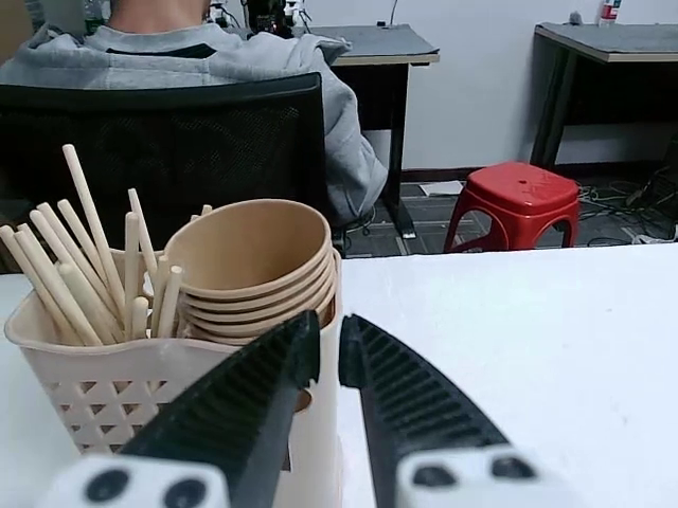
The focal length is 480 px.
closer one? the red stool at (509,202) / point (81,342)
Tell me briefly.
Closer: point (81,342)

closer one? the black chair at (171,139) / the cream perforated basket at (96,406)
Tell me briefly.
Closer: the cream perforated basket

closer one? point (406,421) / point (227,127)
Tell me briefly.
Closer: point (406,421)

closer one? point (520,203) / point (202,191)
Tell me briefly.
Closer: point (202,191)

